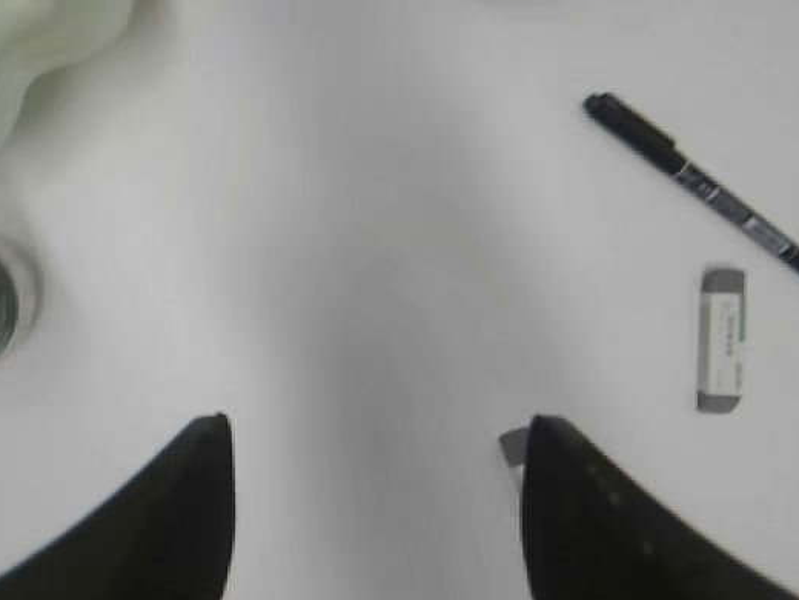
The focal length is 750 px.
With x increasing rightward, is the step dx from the image centre to the grey-white eraser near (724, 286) positive?
Yes
If the wrist camera were remounted upside down, on which side of the grey-white eraser would the gripper show up in its photos, right or left?
Right
